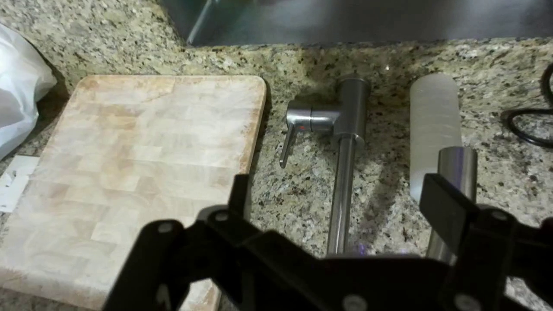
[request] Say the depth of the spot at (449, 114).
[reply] about 16 inches
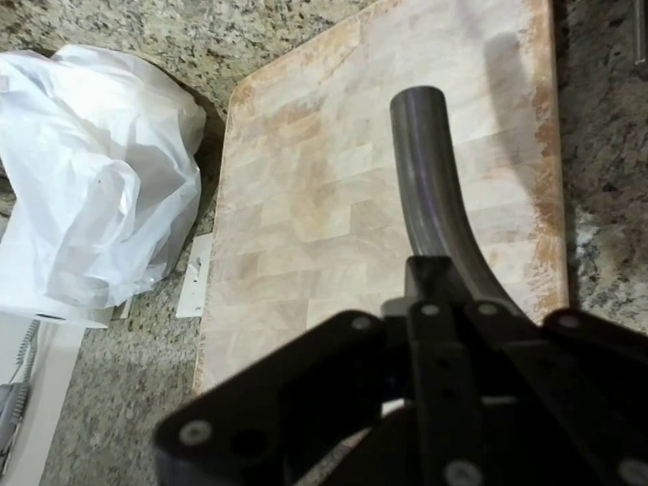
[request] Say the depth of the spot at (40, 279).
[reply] about 22 inches
